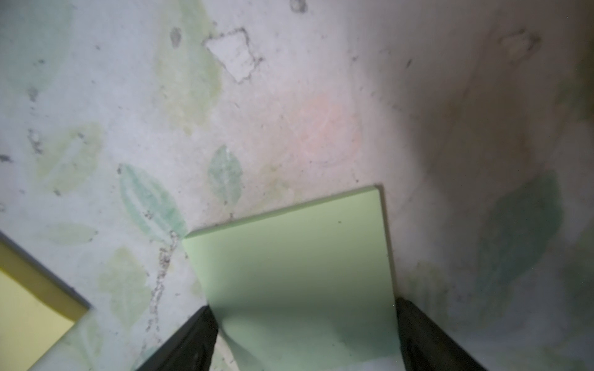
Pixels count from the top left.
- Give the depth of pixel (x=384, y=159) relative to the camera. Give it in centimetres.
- 7.7 cm
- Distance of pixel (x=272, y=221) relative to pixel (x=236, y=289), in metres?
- 0.033 m
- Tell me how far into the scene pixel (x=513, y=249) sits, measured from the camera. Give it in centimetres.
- 8.3 cm
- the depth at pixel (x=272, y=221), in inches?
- 3.2 in
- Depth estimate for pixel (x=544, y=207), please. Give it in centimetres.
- 7.9 cm
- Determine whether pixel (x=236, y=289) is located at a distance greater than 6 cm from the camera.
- Yes
